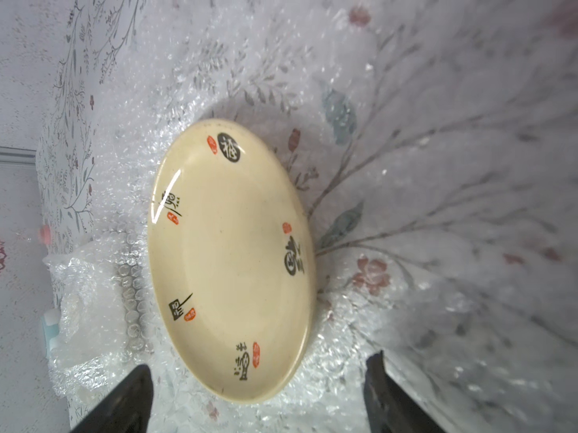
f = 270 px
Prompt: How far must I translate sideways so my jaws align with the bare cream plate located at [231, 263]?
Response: 19 mm left

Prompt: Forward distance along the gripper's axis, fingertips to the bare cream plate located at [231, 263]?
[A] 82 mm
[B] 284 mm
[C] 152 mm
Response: A

